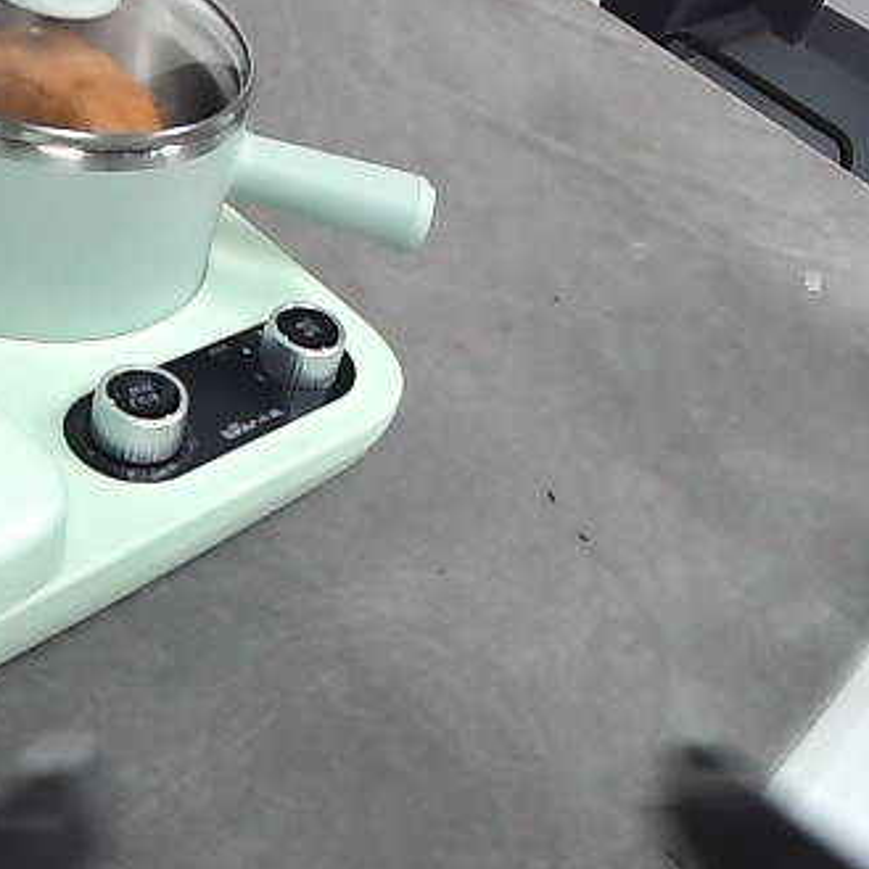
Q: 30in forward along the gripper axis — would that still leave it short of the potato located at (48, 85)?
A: No.
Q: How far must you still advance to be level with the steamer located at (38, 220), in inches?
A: 12.5in.
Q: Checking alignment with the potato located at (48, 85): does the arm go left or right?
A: Left.
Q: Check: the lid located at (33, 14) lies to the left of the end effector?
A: Yes.
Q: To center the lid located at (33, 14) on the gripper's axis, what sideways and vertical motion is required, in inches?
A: Left 4.9in; up 3.2in.
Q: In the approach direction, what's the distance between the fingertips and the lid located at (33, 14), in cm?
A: 35.1cm.
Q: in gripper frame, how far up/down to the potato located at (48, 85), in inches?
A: Up 2.3in.
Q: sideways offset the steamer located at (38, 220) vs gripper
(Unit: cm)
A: Left 12.1cm.
